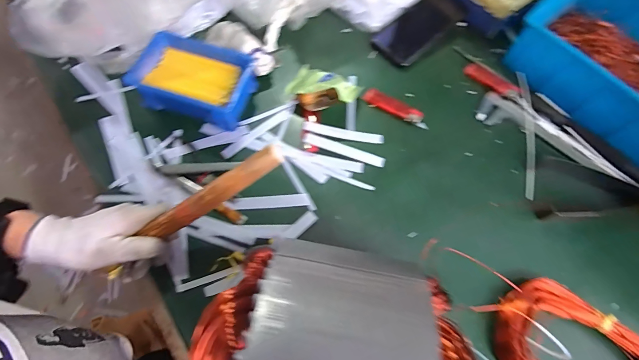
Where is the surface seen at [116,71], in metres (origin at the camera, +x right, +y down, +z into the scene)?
(-0.296, -0.158, 0.467)

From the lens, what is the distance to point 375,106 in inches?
18.71

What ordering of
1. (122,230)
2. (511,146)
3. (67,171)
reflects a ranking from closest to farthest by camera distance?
(122,230)
(511,146)
(67,171)

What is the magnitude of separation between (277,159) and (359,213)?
14.2cm

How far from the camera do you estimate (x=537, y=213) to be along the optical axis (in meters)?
0.418

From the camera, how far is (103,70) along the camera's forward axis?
0.461m

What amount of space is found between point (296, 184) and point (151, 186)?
0.186 m

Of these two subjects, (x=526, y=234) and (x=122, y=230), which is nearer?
(x=122, y=230)

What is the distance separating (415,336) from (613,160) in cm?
45.0

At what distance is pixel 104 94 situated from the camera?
46.2cm

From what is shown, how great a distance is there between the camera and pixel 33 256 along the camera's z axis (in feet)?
0.988

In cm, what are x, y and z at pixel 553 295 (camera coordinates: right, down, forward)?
(26.3, 13.0, 36.0)

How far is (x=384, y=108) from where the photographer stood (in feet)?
1.551

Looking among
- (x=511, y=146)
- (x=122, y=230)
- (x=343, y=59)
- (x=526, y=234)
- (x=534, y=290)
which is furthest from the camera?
(x=343, y=59)

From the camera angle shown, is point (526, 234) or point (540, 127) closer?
point (526, 234)

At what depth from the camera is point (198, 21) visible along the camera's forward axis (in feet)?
1.702

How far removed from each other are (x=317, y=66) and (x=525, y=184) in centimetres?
34.4

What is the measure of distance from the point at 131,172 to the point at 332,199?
262 mm

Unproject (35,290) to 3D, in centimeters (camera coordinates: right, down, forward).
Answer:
(-29.0, 11.3, 32.7)

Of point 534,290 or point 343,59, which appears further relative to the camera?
point 343,59

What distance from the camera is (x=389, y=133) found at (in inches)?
18.15

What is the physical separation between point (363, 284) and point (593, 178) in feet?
1.403

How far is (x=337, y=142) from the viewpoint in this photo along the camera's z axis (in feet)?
1.458
